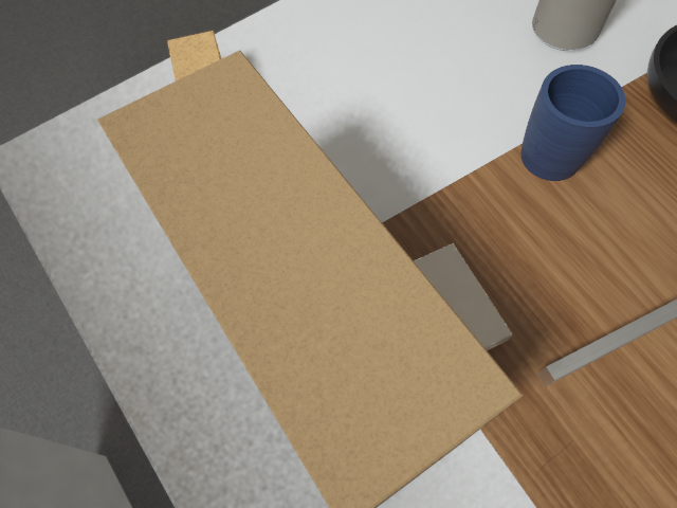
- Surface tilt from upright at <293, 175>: 90 degrees
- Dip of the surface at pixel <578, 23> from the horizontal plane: 90 degrees
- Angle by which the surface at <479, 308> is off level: 0 degrees
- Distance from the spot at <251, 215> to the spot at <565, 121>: 0.21m
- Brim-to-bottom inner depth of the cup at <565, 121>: 0.06m
